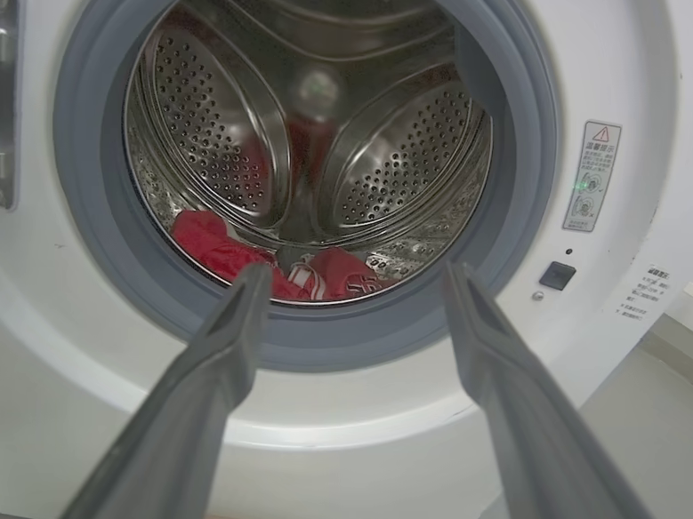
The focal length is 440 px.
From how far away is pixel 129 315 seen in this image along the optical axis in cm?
35.9

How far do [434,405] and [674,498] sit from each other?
85.3cm

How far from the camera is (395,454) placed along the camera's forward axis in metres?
0.429

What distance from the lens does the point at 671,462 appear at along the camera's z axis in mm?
974

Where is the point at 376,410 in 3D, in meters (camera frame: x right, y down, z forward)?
(0.030, 0.145, 0.422)

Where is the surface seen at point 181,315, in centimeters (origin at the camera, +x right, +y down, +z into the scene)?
(-13.3, 4.5, 36.0)

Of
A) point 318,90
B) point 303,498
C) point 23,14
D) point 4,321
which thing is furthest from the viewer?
point 318,90

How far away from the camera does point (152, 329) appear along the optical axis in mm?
369

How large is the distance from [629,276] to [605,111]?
0.429 feet

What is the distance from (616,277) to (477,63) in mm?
197

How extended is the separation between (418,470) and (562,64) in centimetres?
38.9

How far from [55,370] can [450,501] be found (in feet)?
1.351

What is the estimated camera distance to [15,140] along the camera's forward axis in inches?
10.96

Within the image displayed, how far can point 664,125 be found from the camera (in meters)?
0.273

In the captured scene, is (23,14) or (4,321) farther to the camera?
(4,321)

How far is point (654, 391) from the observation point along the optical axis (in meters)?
1.199

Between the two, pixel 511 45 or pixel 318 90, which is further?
pixel 318 90

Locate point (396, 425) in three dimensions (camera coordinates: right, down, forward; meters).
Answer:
(0.048, 0.159, 0.420)

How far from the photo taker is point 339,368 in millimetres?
392

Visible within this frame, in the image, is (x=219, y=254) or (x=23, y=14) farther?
(x=219, y=254)

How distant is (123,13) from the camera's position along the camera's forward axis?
0.816 feet

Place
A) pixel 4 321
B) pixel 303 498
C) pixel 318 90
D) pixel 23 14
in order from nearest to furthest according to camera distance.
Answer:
pixel 23 14 → pixel 4 321 → pixel 303 498 → pixel 318 90

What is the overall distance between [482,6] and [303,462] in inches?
16.12
